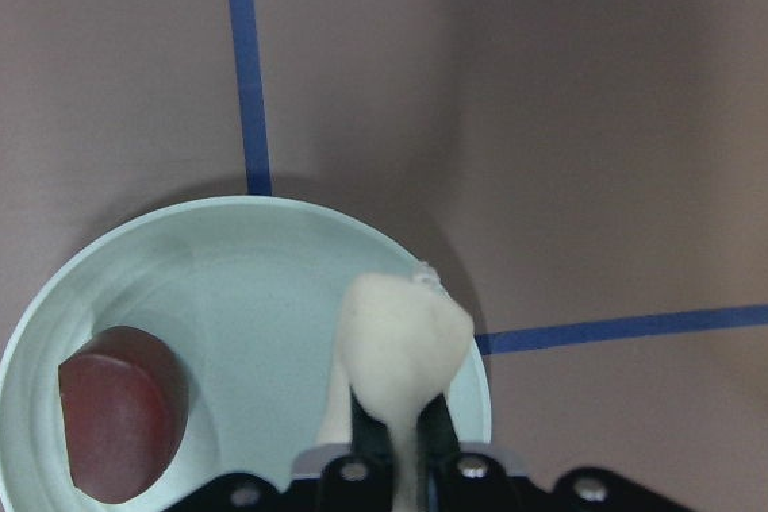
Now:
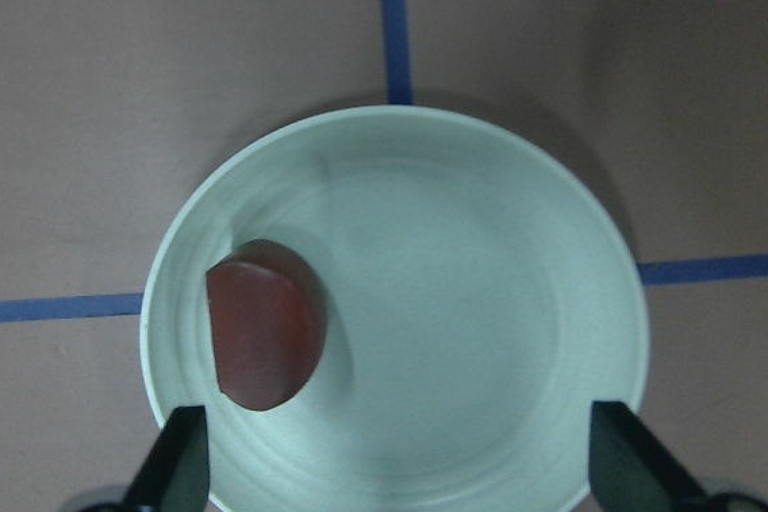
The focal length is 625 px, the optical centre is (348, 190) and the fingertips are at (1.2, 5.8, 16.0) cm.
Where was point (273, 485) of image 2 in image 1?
out of view
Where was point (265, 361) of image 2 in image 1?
[120, 454]
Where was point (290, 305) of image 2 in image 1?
[146, 396]
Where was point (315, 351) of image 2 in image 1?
[174, 440]
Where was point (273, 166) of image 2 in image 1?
[131, 253]
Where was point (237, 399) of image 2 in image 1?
[91, 493]
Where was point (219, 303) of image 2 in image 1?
[72, 397]
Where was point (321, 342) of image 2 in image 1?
[181, 429]
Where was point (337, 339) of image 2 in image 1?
[200, 423]
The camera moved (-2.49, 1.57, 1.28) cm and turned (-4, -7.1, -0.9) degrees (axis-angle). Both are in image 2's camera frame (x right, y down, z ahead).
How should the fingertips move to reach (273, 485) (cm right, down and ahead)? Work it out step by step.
Same point in image 1: out of view, so can't triangulate
Depth by eye ≈ 27.1 cm
Right of the camera = (x - centre x) * depth / focal length = (273 - 348) * 27.1 / 625 = -3.3 cm
Down from the camera = (y - centre y) * depth / focal length = (485 - 190) * 27.1 / 625 = 12.8 cm
From the fingertips = (right, down, depth) - fingertips = (-3.3, 12.8, 27.1) - (1.2, 5.8, 16.0) = (-4.5, 7.0, 11.1) cm
Would closing now pinch that exact spot? no
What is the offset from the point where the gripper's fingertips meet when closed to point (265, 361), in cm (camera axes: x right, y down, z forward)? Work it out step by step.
Same point in image 1: (120, 454)
Lens distortion: small
With the camera's turn undone = (120, 454) rotated by (4, 7.1, 0.9) degrees = (206, 393)
Disparity in x = 206 - 265 = -59 px
Pixels from centre = 206 - 348 = -142 px
Depth = (focal length * move right - pixels from centre * move ahead) / disparity = (625 * (-2.49) - (-142) * 1.28) / (-59) = (-1556.25 - (-181.76)) / (-59) = -1374.49 / (-59) = 23.3 cm
Right of the camera = (x - centre x) * depth / focal length = (265 - 348) * 23.3 / 625 = -3.1 cm
Down from the camera = (y - centre y) * depth / focal length = (361 - 190) * 23.3 / 625 = 6.4 cm
From the fingertips = (right, down, depth) - fingertips = (-3.1, 6.4, 23.3) - (1.2, 5.8, 16.0) = (-4.3, 0.6, 7.3) cm
Would closing now pinch that exact spot? no
